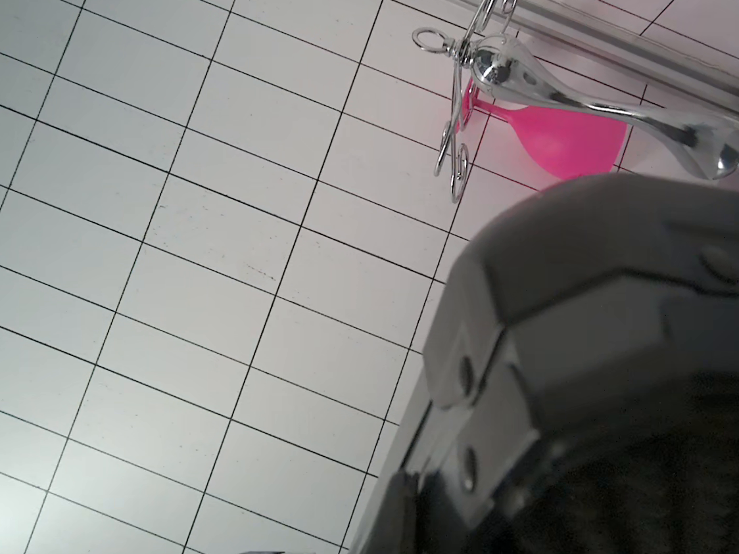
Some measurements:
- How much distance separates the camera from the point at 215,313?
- 55.7 cm
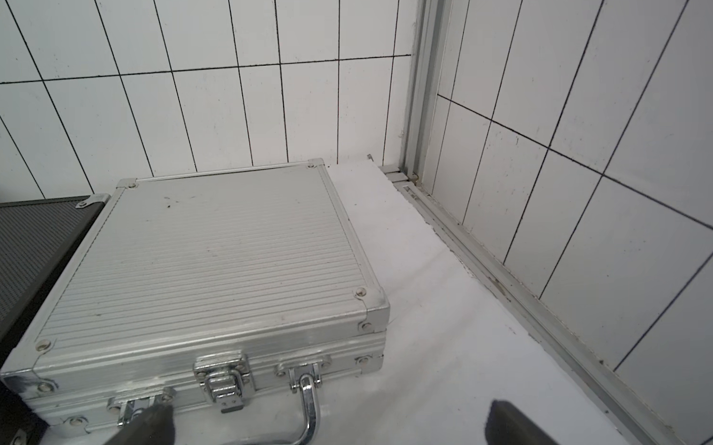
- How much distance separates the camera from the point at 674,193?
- 23.9 cm
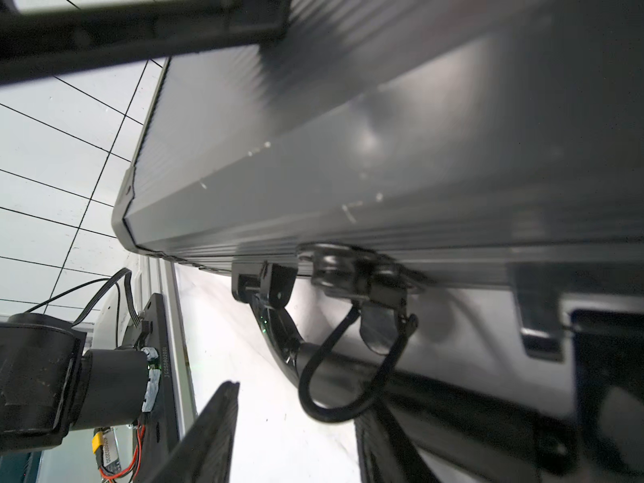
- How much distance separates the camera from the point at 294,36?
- 6.2 cm
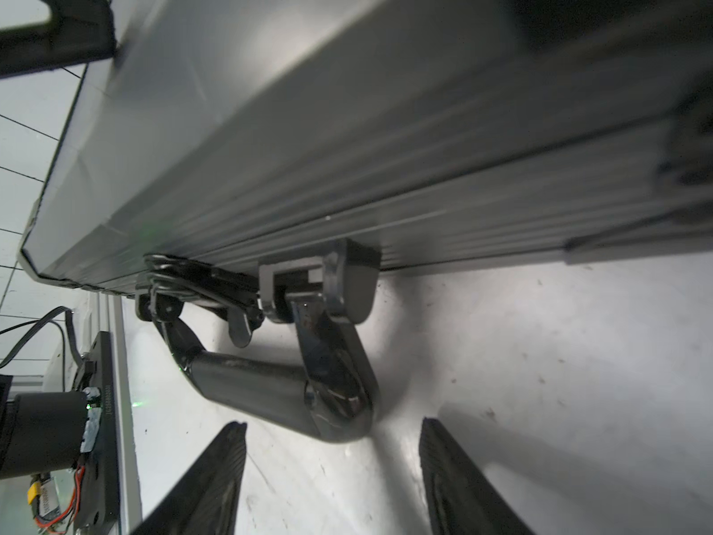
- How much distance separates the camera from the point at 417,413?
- 10.3 cm
